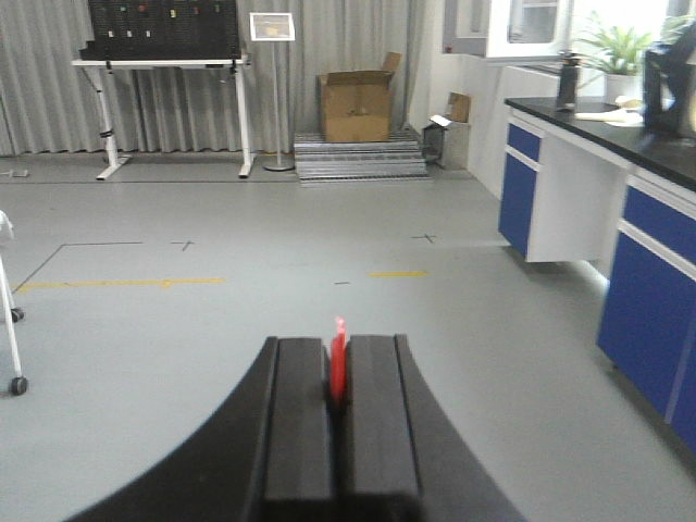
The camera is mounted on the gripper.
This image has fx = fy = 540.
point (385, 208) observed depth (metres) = 3.30
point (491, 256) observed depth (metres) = 2.65
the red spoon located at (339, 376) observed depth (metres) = 0.10
